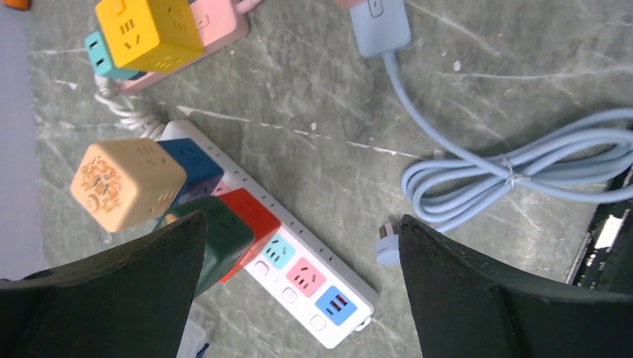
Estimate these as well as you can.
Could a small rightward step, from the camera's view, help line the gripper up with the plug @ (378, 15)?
Yes.

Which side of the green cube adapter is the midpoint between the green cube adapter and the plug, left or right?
Right.

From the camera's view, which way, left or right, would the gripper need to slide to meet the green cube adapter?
Left.

